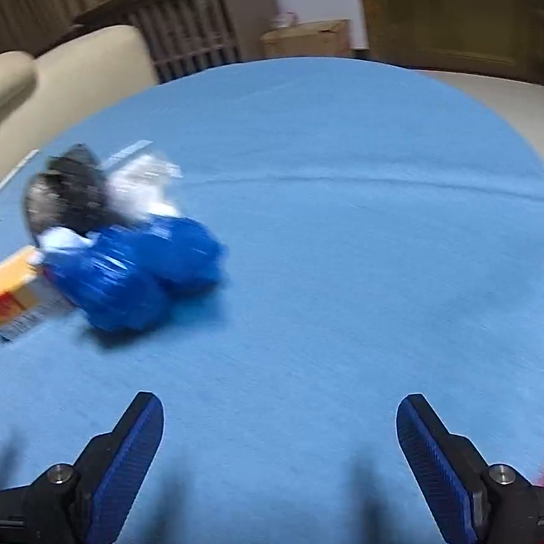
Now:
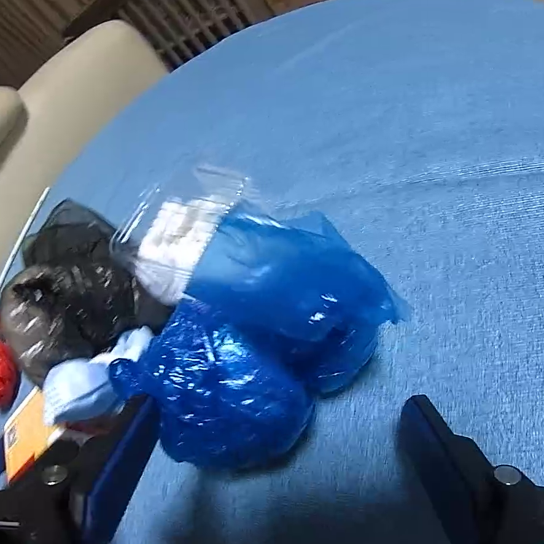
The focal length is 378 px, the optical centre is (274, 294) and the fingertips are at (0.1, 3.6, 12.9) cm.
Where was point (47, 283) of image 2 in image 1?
[60, 179]
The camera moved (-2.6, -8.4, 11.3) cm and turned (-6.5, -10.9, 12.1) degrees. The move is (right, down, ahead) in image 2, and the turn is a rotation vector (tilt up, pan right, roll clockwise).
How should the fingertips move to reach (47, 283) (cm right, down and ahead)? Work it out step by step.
In image 1: (60, 179)
Lens distortion: too large to triangulate
Depth by eye ≈ 15.1 cm
Right of the camera ≈ -10.4 cm
Down from the camera ≈ -0.5 cm
Offset = (right, down, depth) − fingertips = (-10.4, -0.5, 15.1) − (0.1, 3.6, 12.9) = (-10.5, -4.1, 2.2) cm
Would the fingertips close on that exact spot? no
